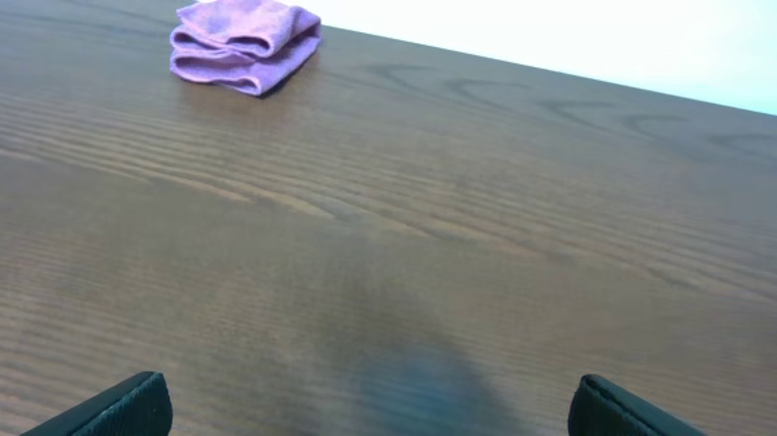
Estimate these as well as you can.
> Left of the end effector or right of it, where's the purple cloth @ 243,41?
Left
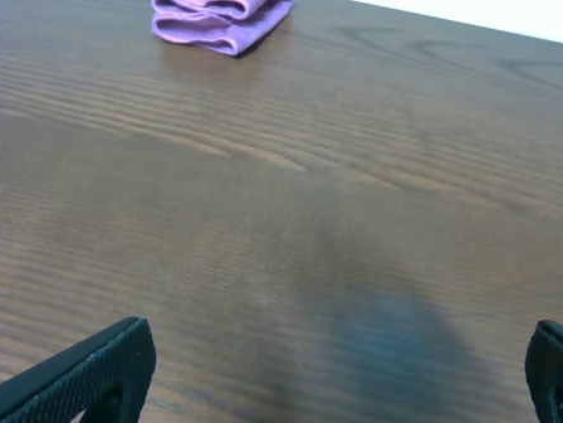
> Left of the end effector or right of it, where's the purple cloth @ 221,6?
Left
